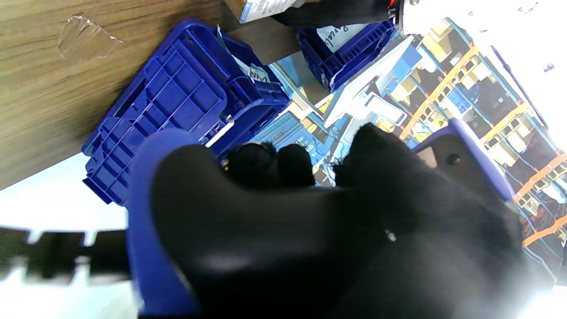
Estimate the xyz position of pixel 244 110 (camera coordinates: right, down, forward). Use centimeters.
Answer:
(-5.4, -5.7, 30.1)

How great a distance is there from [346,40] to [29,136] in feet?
1.827

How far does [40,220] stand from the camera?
0.390 meters

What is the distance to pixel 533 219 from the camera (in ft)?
2.705

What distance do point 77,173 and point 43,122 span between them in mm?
146

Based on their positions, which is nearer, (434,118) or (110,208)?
(110,208)

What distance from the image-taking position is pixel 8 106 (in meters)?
0.251

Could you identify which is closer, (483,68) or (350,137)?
(350,137)

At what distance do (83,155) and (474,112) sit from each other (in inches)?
49.02

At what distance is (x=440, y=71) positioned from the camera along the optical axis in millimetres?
993

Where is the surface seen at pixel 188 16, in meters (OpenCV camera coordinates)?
(-0.130, -0.182, 0.312)

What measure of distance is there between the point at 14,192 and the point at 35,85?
237 millimetres

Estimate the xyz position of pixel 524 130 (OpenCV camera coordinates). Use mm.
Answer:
(993, -109, 1001)

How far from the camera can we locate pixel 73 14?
22.0cm

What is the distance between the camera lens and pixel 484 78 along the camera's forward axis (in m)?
1.054

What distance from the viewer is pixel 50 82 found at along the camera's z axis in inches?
10.27

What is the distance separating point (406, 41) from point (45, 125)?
115.4 centimetres

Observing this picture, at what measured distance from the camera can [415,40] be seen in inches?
40.00

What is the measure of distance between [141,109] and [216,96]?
0.103 metres

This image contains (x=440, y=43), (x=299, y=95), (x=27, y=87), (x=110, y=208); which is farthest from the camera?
(x=440, y=43)

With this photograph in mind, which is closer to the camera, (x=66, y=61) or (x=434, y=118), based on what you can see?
(x=66, y=61)

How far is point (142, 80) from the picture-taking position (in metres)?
0.322

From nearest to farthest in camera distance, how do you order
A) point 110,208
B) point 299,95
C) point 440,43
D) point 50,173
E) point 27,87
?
point 27,87 → point 50,173 → point 110,208 → point 299,95 → point 440,43
